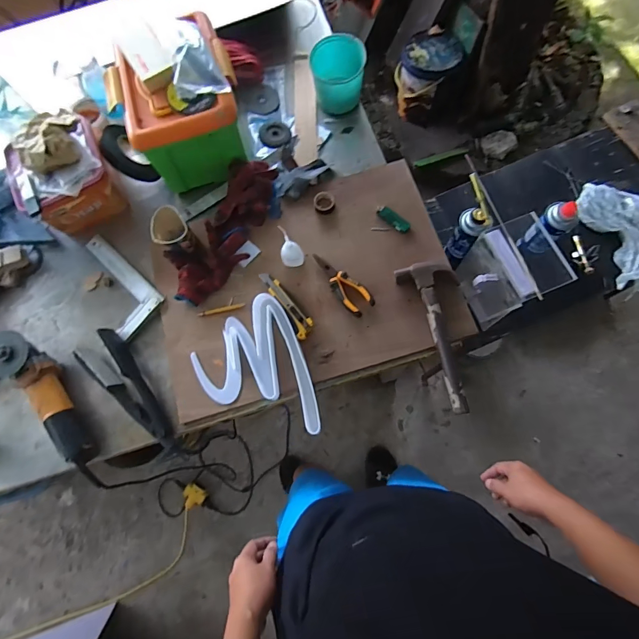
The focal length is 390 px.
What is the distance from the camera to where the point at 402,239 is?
2.670ft

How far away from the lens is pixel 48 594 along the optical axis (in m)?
1.309

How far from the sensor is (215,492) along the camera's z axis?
1394mm

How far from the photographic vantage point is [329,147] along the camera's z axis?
90.6 centimetres

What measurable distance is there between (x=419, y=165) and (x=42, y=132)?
1.217 metres

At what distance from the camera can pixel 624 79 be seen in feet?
5.666

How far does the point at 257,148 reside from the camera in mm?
903

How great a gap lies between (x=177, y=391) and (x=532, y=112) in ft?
5.751

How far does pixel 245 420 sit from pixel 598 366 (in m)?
1.311

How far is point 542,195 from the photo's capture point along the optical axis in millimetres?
1006

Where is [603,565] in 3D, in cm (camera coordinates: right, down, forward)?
(33.7, 29.2, 46.1)

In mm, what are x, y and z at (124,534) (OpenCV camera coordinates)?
(-683, 754, 1364)

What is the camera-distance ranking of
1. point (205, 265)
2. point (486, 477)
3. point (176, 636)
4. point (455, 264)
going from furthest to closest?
1. point (176, 636)
2. point (455, 264)
3. point (205, 265)
4. point (486, 477)

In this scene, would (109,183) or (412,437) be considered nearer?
(109,183)

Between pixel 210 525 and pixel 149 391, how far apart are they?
835 millimetres

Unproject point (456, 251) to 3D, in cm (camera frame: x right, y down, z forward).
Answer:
(32.5, -16.1, 92.3)

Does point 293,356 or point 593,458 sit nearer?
point 293,356

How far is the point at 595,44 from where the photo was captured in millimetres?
1620

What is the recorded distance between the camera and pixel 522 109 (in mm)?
1618

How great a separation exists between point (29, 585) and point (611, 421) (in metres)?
2.101

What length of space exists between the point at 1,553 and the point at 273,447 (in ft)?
3.302

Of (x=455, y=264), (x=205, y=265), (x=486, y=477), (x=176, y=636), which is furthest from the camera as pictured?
(x=176, y=636)

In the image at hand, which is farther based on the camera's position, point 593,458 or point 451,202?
point 593,458
